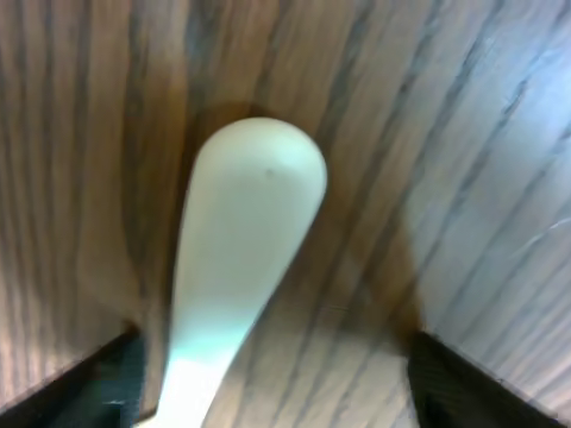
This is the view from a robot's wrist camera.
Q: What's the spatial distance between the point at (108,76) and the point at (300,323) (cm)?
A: Around 6.6 centimeters
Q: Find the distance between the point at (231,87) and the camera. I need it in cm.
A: Around 6.1 centimeters
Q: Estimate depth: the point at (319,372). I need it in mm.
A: Around 104 millimeters
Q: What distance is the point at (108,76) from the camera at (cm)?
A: Around 5.9 centimeters
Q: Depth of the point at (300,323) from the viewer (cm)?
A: Around 9.3 centimeters
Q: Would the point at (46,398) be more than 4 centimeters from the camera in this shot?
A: Yes
